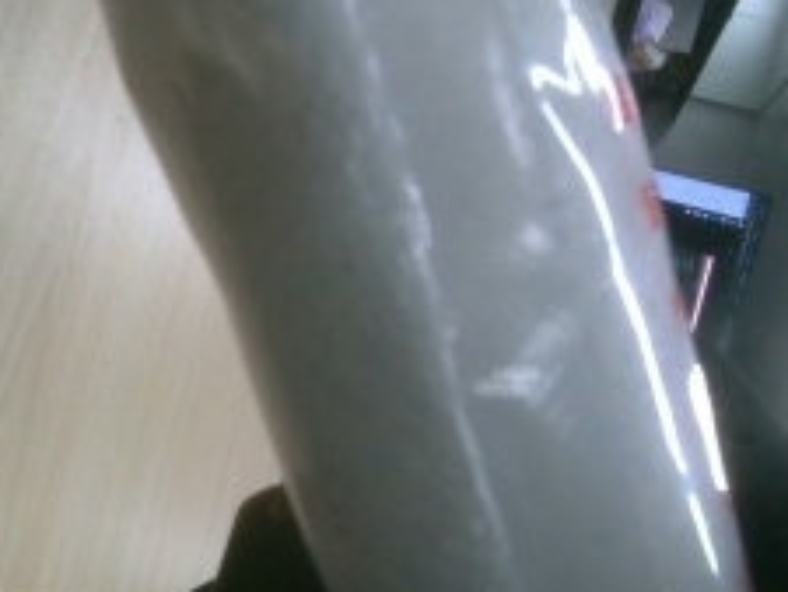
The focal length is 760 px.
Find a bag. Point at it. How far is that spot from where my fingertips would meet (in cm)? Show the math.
Where the fingertips would meet: pixel (525, 376), depth ≈ 11.2 cm
Bag: pixel (460, 317), depth ≈ 5.6 cm
Ahead = object depth − fingertip depth = 5.6 − 11.2 = -5.6 cm
Right of the fingertips ≈ -0.9 cm
Down from the fingertips ≈ -0.8 cm
Total distance = √(ahead² + right² + down²) = √((-5.6)² + (-0.9)² + (-0.8)²) = 5.7 cm
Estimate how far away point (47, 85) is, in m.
0.217
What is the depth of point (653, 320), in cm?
6.2
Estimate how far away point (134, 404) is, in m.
0.294
